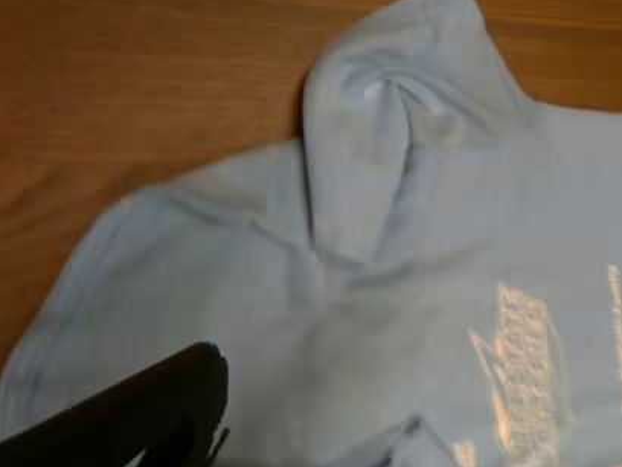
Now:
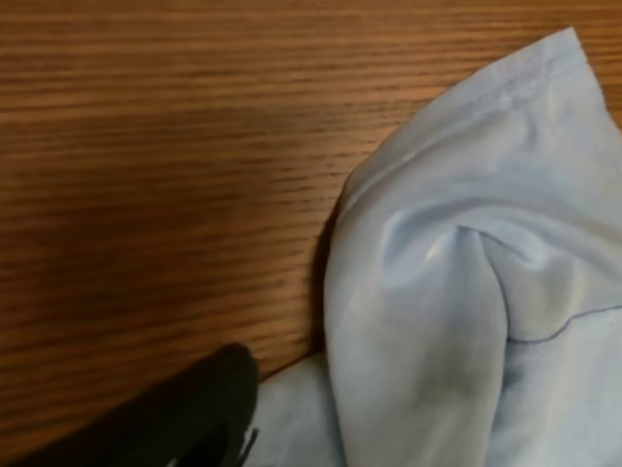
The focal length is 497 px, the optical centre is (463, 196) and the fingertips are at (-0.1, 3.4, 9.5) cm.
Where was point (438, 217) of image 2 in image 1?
[373, 72]
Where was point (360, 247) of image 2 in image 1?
[325, 79]
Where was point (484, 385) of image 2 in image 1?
[391, 163]
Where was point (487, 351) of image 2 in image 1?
[395, 146]
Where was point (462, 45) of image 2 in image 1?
out of view
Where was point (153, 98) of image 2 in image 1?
out of view
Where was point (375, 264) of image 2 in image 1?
[333, 89]
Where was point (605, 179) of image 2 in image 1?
[482, 71]
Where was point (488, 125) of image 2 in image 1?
[408, 27]
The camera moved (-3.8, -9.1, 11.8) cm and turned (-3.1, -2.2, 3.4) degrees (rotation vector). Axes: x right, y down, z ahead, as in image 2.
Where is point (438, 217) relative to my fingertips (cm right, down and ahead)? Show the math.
Same point in image 1: (373, 72)
Lens distortion: small
Without the rotation = (373, 72) rotated by (3.1, 2.2, -3.4) degrees = (383, 49)
Disparity in y = 49 - 217 = -168 px
Pixels from centre = 49 - 196 = -147 px
Depth = (focal length × move down - pixels from centre × move ahead) / disparity = (497 × (-9.1) - (-147) × 11.8) / (-168) = (-4522.7 - (-1734.6)) / (-168) = -2788.1 / (-168) = 16.6 cm
Right of the camera = (x - centre x) × depth / focal length = (438 - 463) × 16.6 / 497 = -0.8 cm
Down from the camera = (y - centre y) × depth / focal length = (217 - 196) × 16.6 / 497 = 0.7 cm
Offset = (right, down, depth) - fingertips = (-0.8, 0.7, 16.6) - (-0.1, 3.4, 9.5) = (-0.7, -2.7, 7.1) cm
Between the fingers? no
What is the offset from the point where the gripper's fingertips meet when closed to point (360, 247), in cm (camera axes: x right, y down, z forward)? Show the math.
Same point in image 1: (325, 79)
Lens distortion: small
Without the rotation = (325, 79) rotated by (3.1, 2.2, -3.4) degrees = (336, 60)
Disparity in y = 60 - 247 = -187 px
Pixels from centre = 60 - 196 = -136 px
Depth = (focal length × move down - pixels from centre × move ahead) / disparity = (497 × (-9.1) - (-136) × 11.8) / (-187) = (-4522.7 - (-1604.8)) / (-187) = -2917.9 / (-187) = 15.6 cm
Right of the camera = (x - centre x) × depth / focal length = (360 - 463) × 15.6 / 497 = -3.2 cm
Down from the camera = (y - centre y) × depth / focal length = (247 - 196) × 15.6 / 497 = 1.6 cm
Offset = (right, down, depth) - fingertips = (-3.2, 1.6, 15.6) - (-0.1, 3.4, 9.5) = (-3.1, -1.8, 6.1) cm
Between the fingers? no
